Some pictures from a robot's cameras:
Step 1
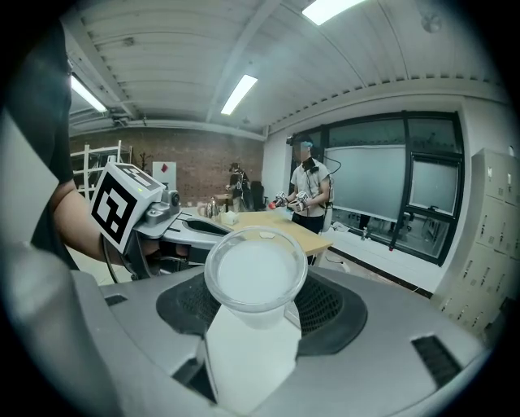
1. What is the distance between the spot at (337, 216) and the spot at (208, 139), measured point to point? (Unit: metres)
3.75 m.
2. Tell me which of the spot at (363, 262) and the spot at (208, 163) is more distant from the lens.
The spot at (208, 163).
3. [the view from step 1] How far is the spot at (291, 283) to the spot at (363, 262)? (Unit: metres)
2.32 m.
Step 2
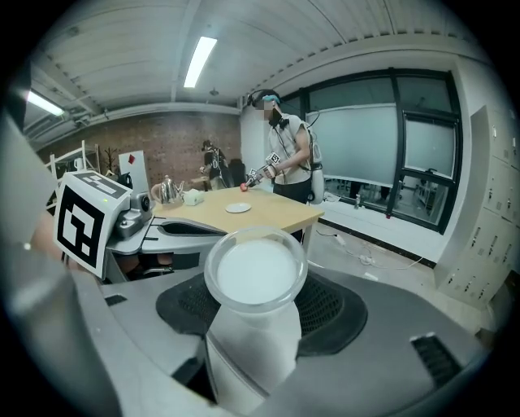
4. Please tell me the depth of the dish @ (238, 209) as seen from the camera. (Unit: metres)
0.72 m.
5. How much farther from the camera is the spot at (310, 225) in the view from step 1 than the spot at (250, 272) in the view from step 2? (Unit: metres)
1.16 m.
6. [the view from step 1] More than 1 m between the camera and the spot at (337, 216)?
Yes.
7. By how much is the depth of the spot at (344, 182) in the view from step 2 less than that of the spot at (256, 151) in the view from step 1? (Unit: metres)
1.91 m.
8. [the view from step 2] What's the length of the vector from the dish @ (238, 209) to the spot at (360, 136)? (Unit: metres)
2.14 m.
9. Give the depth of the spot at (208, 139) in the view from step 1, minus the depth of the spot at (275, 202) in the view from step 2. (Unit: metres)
2.18 m.
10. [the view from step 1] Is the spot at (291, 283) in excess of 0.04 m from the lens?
Yes.
